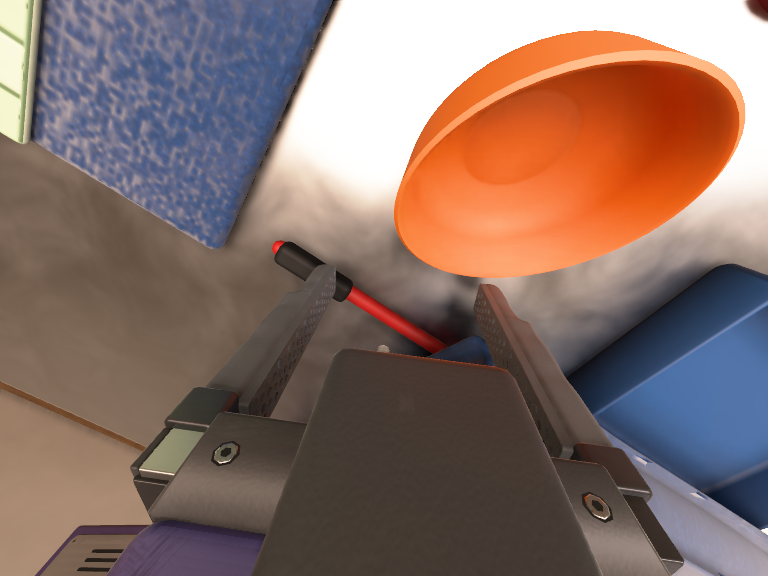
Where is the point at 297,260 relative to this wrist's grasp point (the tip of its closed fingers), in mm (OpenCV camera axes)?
(-63, -16, 3)

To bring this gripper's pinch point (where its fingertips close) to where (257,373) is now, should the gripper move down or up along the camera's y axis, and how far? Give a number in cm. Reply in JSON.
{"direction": "down", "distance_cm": 2.6}

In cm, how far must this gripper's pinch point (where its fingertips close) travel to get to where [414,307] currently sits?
3.0

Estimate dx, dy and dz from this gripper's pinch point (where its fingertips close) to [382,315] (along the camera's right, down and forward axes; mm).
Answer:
(-13, 18, 19)

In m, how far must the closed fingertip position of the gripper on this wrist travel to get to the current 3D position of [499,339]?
0.06

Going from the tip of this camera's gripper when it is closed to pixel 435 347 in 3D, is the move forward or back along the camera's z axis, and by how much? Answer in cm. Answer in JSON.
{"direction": "forward", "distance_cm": 2.7}

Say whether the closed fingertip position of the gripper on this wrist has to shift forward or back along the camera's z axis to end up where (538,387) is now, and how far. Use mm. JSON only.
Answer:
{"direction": "back", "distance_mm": 76}

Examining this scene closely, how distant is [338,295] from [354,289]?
11 mm

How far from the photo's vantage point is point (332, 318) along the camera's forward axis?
203 mm

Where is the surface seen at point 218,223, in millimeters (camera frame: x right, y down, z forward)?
(-95, -37, 167)

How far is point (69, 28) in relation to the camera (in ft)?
0.43

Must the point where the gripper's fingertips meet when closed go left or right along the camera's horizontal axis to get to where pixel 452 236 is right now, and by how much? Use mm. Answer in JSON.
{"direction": "right", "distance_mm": 25}

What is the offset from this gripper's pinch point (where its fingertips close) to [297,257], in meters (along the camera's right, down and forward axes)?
(-0.063, -0.018, 0.003)

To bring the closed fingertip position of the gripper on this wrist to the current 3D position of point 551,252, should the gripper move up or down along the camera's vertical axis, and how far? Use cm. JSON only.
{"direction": "up", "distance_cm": 1.8}

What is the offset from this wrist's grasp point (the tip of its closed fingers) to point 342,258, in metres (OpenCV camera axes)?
(-0.039, -0.018, 0.015)

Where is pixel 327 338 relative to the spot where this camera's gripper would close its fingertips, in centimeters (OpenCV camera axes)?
(-5.3, 3.7, 4.3)

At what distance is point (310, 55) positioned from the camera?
139mm

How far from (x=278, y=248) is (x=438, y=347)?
4.73 inches

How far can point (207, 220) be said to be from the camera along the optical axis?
167 millimetres
